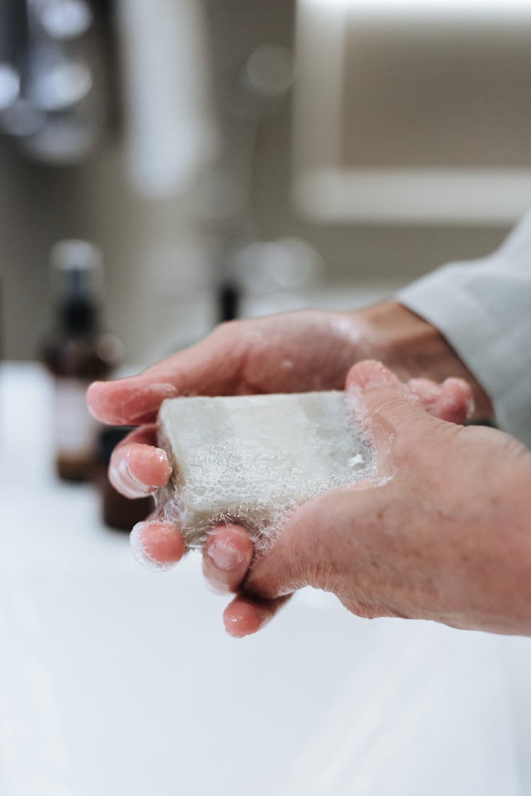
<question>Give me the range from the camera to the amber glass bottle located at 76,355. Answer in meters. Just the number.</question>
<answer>0.741</answer>
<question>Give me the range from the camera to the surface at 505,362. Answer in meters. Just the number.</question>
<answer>0.650</answer>
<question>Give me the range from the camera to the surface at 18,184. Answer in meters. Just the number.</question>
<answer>0.935</answer>
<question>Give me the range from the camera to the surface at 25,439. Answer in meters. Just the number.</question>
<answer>0.825</answer>
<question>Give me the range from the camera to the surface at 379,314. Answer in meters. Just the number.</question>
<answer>0.667</answer>
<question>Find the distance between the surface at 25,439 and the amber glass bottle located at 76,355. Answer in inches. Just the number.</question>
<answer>4.3</answer>
